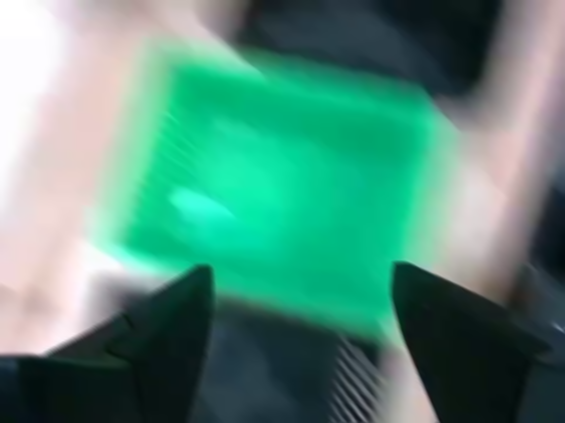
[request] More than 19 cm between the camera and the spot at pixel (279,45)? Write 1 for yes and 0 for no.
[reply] 1
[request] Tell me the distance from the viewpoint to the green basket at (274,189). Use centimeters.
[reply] Roughly 25.8 cm from the viewpoint.
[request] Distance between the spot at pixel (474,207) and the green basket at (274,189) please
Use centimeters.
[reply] Somewhere around 15.8 cm.
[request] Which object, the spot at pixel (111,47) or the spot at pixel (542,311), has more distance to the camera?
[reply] The spot at pixel (111,47) is farther.
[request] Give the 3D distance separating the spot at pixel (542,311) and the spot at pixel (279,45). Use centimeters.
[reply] I'd say 26.3 cm.
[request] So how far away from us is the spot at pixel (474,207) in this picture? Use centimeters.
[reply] That's 29.8 cm.
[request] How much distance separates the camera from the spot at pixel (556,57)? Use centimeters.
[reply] Its depth is about 31.0 cm.
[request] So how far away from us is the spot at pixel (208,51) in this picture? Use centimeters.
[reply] It's about 31.0 cm away.
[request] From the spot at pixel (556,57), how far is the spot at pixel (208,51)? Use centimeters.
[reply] Around 27.7 cm, point to point.
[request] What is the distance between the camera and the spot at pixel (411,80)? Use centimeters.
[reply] Somewhere near 30.1 cm.
